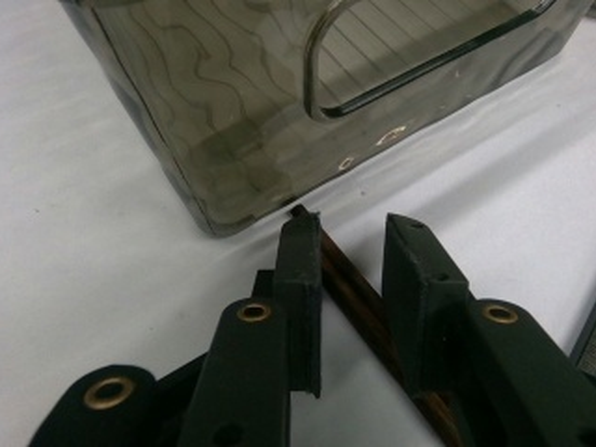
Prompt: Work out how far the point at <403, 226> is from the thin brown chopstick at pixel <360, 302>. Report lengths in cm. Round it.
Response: 3

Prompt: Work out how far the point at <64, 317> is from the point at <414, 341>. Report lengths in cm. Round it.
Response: 10

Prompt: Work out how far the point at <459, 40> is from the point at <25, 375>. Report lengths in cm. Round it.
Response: 18

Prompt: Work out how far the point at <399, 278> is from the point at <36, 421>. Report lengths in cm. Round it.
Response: 10

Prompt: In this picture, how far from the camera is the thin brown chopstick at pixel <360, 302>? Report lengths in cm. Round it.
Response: 11

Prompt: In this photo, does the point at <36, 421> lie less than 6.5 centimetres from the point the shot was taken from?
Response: no

